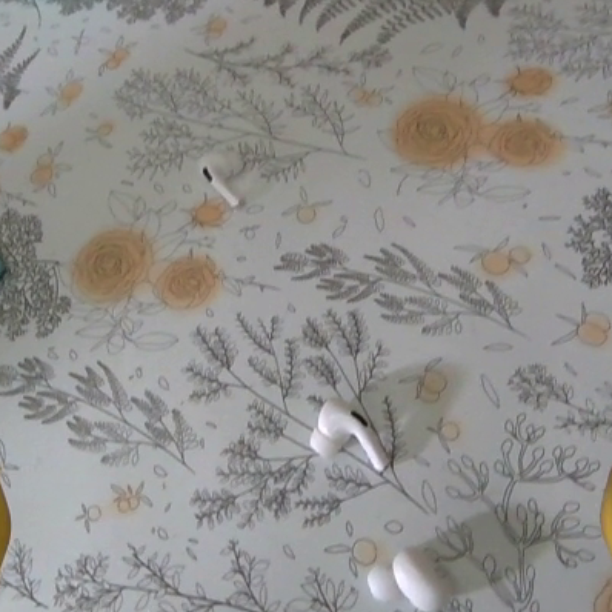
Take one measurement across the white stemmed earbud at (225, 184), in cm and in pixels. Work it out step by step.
True size ≈ 2.7 cm
Edges: (204, 159), (240, 200)
Size in pixels = sqrt((240 - 204)^2 + (200 - 159)^2) = 55 px
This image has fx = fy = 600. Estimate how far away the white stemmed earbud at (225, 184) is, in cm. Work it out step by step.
Depth = focal length * true size / size in pixels = 600 * 2.7 / 55 = 29.5 cm
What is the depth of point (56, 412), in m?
0.26
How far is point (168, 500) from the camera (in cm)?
23.8
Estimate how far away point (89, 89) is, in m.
0.35
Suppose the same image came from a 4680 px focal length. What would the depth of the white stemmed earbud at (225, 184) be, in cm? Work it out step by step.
Depth = focal length * true size / size in pixels = 4680 * 2.7 / 55 = 229.7 cm
